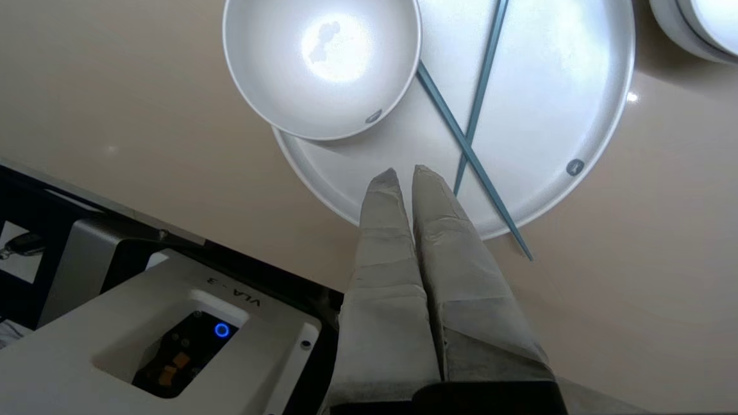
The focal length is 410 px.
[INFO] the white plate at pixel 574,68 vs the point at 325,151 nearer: the white plate at pixel 574,68
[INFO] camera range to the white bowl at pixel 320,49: 275 millimeters
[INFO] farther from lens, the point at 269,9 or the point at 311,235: the point at 311,235
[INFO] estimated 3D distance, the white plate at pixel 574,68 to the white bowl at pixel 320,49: 169 millimeters
